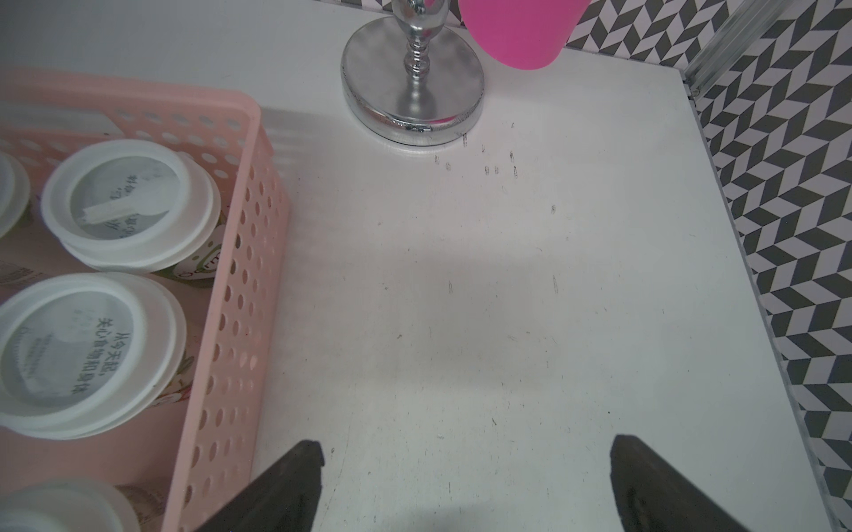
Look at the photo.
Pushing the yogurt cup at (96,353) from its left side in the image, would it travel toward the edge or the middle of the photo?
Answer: The middle.
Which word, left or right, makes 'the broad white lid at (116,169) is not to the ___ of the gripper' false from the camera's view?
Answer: Left.
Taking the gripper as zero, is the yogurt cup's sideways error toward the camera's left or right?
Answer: Left.
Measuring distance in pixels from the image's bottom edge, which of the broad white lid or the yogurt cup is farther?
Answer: The broad white lid.
